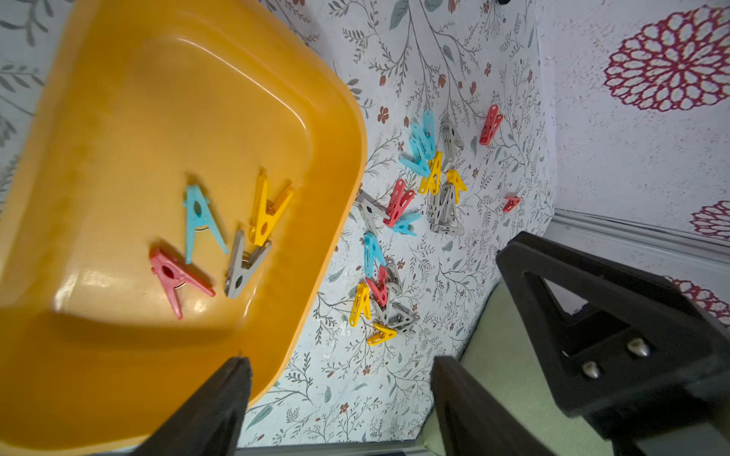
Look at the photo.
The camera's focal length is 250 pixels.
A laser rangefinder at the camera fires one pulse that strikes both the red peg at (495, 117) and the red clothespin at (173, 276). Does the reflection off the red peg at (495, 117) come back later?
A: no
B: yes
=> B
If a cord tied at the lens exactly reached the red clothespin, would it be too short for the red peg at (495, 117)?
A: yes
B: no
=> A
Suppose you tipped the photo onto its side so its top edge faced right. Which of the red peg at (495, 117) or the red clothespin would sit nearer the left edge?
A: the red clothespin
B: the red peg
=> A
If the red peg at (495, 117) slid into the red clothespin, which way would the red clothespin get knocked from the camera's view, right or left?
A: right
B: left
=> B
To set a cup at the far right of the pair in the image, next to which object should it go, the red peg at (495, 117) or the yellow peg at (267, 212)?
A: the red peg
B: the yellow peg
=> A
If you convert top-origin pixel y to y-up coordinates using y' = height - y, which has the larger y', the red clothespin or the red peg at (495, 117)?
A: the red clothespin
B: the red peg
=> B
